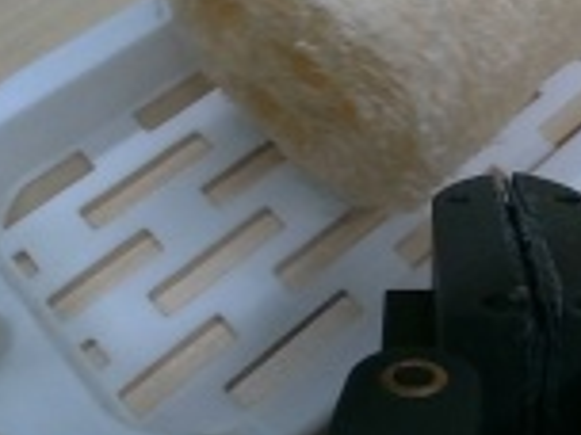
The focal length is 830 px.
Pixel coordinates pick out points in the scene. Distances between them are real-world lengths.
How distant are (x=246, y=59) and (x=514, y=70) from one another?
0.114ft

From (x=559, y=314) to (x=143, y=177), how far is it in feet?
0.258

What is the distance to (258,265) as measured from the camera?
0.127 m

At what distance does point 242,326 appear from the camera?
0.405 feet

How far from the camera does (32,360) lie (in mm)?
109

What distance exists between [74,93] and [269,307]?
1.70 inches

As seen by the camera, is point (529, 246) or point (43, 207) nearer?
point (529, 246)

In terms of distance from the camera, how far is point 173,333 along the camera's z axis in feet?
0.408

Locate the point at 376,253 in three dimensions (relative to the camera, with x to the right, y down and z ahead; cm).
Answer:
(1.3, 0.5, 12.6)

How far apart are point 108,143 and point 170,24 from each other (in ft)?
0.070

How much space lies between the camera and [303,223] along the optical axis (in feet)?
0.425

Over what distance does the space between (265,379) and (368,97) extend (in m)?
0.046

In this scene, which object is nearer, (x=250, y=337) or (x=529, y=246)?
(x=529, y=246)

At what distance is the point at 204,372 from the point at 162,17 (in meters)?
0.054

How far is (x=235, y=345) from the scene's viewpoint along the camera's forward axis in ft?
0.402

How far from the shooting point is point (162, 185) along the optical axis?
134mm

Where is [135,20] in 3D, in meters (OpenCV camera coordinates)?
(-0.023, -0.030, 0.131)

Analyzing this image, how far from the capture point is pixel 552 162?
0.422 ft

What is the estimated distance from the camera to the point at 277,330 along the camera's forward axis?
0.123 m

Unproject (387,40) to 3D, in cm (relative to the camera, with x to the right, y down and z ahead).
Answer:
(1.1, -1.9, 8.9)
